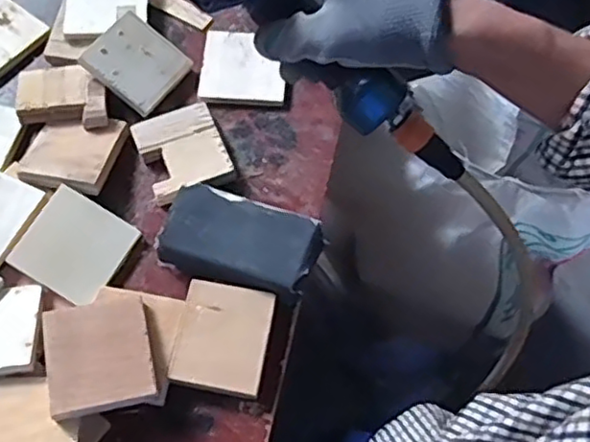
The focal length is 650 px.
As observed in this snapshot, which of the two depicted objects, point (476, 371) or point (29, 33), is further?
point (476, 371)

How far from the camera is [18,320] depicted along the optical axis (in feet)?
1.78

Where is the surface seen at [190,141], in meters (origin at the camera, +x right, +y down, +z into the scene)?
(-0.104, -0.079, 0.639)

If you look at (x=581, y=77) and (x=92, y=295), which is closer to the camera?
(x=581, y=77)

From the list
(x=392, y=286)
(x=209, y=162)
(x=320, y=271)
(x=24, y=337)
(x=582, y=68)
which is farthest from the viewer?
(x=320, y=271)

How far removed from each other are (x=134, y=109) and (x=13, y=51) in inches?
6.44

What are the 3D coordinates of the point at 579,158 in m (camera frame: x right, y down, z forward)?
(0.170, -0.037, 0.411)

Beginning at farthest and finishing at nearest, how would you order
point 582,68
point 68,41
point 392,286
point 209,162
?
1. point 392,286
2. point 68,41
3. point 209,162
4. point 582,68

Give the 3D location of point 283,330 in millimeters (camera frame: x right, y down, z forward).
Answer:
(-11, 95, 571)

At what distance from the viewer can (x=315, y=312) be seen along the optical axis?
1.14 m

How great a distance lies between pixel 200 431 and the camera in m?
0.54

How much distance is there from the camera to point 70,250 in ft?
1.93

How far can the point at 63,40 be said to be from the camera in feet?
2.26

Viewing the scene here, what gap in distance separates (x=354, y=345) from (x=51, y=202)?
2.224 ft

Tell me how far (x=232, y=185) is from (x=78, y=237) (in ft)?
0.51

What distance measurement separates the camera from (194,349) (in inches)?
21.45

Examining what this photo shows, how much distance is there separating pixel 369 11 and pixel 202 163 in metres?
0.27

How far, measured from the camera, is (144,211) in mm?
625

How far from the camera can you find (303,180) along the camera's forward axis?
2.118 ft

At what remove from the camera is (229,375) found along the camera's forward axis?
1.763 feet

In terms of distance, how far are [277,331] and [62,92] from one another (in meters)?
0.32

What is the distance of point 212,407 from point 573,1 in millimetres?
1527

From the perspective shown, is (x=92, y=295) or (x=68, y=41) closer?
(x=92, y=295)
